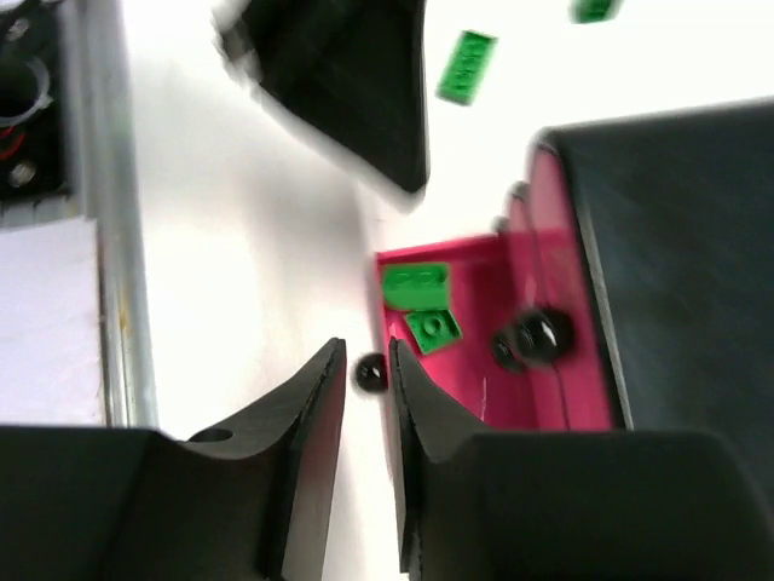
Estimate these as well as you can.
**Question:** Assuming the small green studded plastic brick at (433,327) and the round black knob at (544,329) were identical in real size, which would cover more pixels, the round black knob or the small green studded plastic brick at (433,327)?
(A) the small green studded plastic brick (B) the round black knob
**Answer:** B

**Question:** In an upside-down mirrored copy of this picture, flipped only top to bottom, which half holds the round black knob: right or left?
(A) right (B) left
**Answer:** A

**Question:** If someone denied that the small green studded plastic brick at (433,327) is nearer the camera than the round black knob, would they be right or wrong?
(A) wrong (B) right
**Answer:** B

